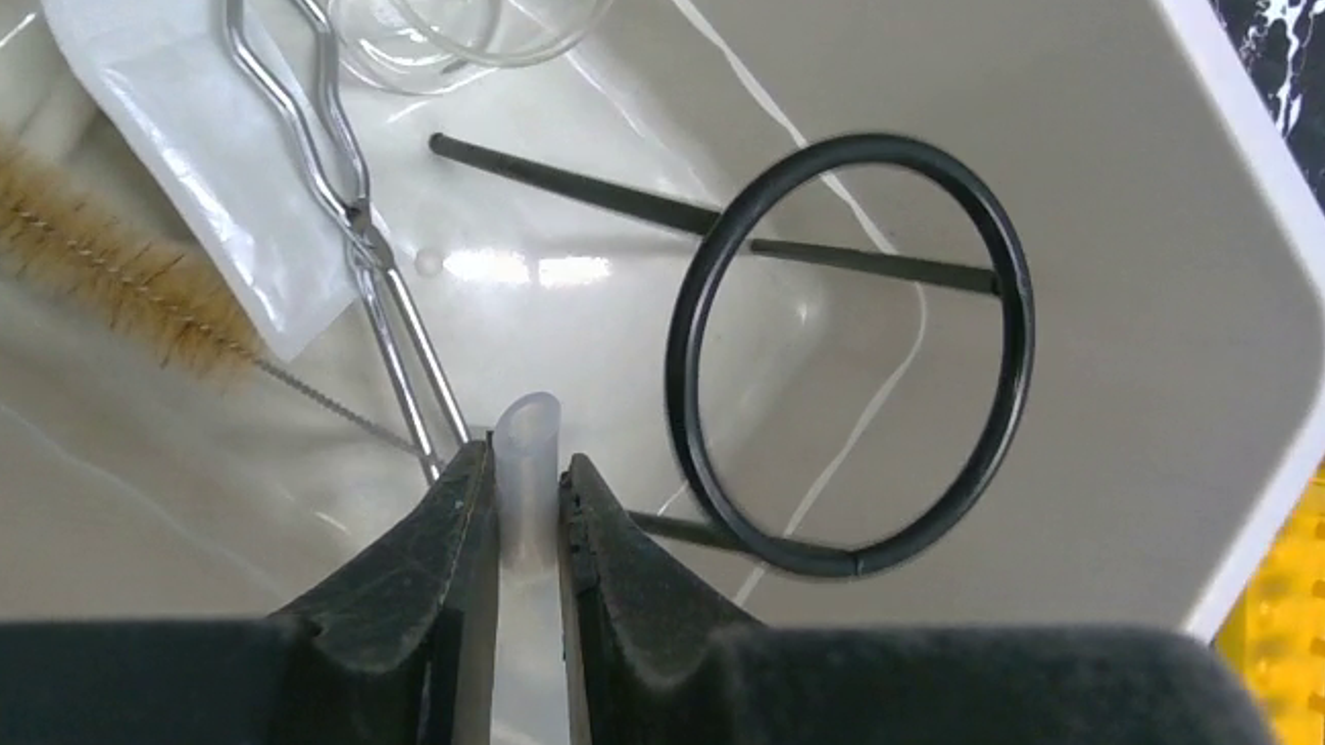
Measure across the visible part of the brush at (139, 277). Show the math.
Physical size: about 2.4 cm
Endpoints: (111, 324), (163, 239)
Apparent size = sqrt((163 - 111)^2 + (324 - 239)^2) = 100 px
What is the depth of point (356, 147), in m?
0.235
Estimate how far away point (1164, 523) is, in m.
0.192
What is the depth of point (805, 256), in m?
0.273
